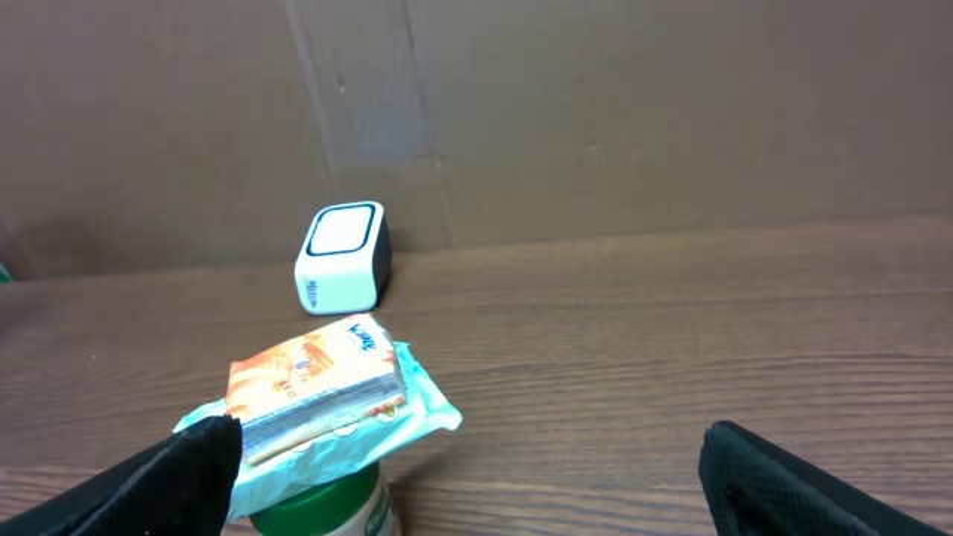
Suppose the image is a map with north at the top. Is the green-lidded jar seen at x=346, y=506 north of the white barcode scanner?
no
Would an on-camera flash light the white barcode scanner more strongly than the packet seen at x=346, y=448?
no
